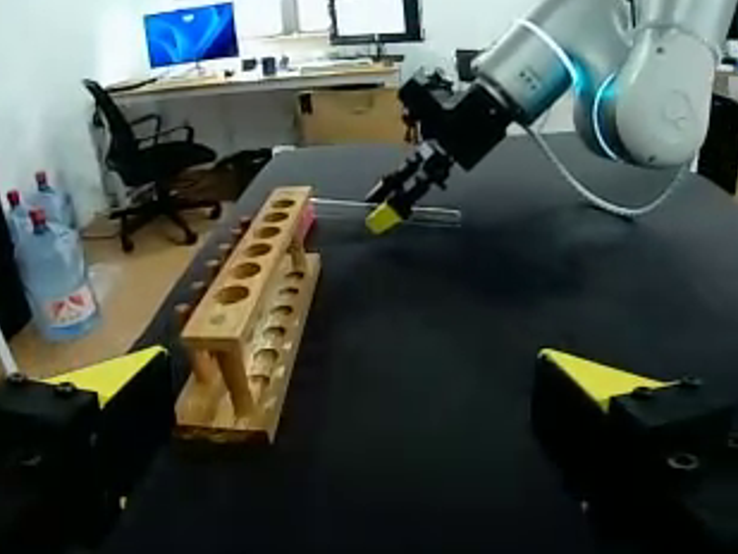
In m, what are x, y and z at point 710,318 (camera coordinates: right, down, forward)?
(0.285, 0.050, 0.354)

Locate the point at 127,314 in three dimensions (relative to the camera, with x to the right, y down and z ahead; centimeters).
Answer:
(-93.8, 17.9, 182.5)

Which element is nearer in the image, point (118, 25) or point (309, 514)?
point (309, 514)

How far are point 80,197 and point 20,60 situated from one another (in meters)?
0.90

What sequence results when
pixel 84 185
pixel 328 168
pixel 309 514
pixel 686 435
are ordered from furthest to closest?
1. pixel 84 185
2. pixel 328 168
3. pixel 309 514
4. pixel 686 435

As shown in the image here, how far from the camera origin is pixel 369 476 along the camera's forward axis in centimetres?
27.4

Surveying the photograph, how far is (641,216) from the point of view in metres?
0.56

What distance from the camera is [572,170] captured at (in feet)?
2.35

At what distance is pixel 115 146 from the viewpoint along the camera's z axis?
212.0 cm

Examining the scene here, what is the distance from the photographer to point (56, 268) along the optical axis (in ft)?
5.01

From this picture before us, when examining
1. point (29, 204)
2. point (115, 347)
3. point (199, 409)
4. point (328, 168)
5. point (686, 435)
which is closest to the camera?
point (686, 435)

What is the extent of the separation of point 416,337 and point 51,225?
168.8 cm

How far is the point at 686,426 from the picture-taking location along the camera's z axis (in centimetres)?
6.9

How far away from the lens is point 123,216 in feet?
8.37

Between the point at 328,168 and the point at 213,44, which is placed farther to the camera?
the point at 213,44

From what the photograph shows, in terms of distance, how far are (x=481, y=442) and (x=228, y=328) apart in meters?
0.16

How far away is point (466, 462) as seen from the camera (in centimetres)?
27.7

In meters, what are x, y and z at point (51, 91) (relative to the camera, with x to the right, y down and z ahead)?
(-1.705, -0.908, 2.162)

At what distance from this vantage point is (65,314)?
160.1cm

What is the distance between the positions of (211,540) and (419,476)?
0.12 metres

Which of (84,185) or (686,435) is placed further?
(84,185)

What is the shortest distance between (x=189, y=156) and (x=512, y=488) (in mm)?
2305

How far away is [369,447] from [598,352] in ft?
0.60
